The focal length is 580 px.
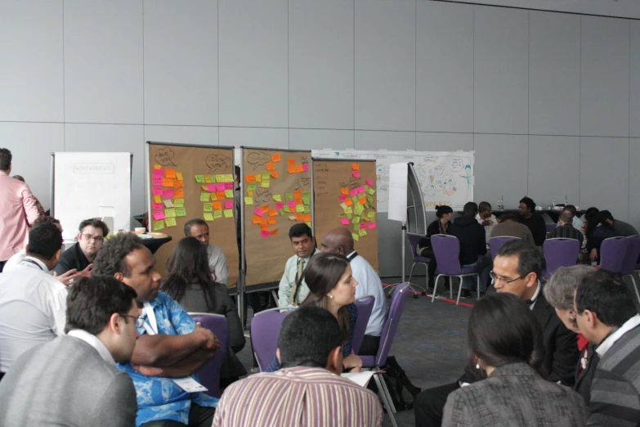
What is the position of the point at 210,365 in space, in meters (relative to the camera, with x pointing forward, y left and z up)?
(2.80, 0.52, -0.73)

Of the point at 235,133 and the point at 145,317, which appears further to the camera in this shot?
the point at 235,133

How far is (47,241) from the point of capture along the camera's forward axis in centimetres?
303

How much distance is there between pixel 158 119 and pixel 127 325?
23.3 ft

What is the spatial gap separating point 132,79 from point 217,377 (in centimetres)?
651

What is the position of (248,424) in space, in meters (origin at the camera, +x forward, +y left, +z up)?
(1.49, 0.18, -0.54)

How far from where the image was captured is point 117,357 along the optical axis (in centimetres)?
175

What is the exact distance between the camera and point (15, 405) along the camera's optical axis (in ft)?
5.27

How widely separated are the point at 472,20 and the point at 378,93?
2271 mm

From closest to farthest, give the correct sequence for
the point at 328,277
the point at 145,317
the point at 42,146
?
the point at 145,317
the point at 328,277
the point at 42,146

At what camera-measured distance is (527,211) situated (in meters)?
8.80

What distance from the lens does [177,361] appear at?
7.51 feet

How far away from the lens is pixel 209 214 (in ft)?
19.4

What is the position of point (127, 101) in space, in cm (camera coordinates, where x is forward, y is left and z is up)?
(832, 274, 160)

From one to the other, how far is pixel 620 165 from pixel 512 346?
10913 mm

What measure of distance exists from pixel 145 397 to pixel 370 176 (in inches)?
222

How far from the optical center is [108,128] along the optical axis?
8.23 m

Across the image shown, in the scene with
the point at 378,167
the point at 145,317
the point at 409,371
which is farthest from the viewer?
the point at 378,167

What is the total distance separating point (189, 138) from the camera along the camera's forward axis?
28.3 ft

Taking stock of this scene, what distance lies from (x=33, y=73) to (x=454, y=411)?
26.1 feet

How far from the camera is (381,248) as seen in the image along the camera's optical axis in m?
9.84

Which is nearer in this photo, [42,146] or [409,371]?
[409,371]
